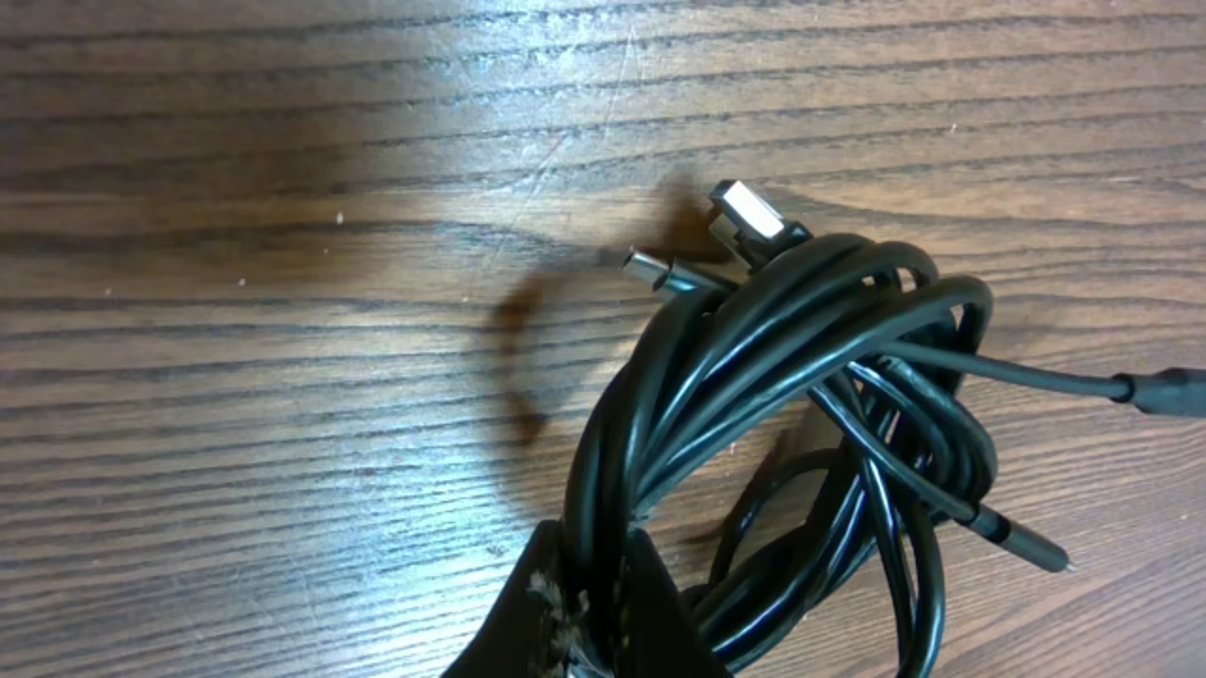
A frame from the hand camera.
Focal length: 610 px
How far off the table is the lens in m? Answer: 0.114 m
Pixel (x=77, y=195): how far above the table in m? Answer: 0.000 m
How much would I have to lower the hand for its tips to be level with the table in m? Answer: 0.043 m
